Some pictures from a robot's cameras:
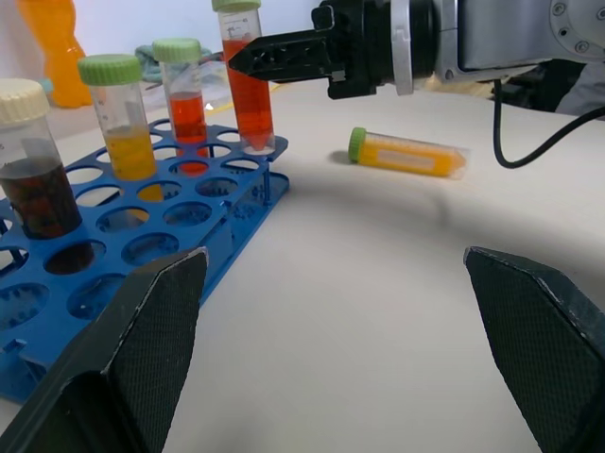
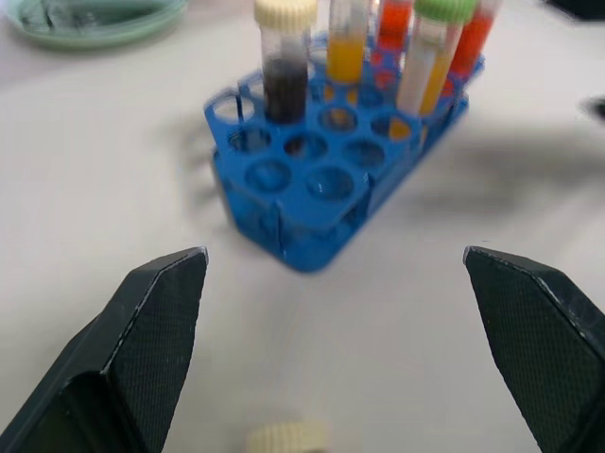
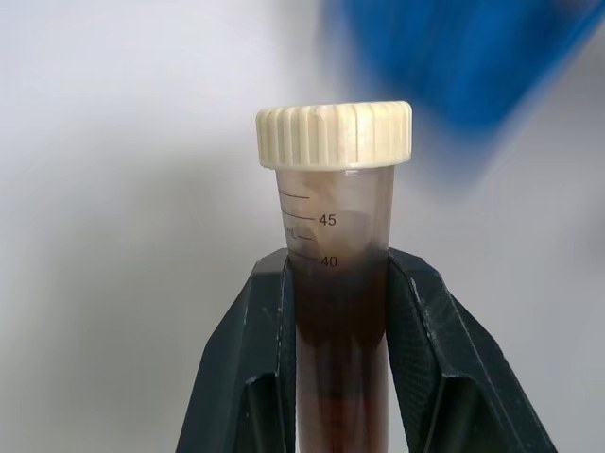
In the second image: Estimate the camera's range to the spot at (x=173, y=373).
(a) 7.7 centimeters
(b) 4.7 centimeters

(a)

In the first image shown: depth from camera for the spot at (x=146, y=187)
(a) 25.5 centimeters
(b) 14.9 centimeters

(a)

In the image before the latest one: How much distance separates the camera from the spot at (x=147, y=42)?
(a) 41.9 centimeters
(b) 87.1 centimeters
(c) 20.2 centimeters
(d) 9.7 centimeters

(a)

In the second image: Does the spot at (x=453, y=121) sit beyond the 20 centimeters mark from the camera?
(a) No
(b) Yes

(b)

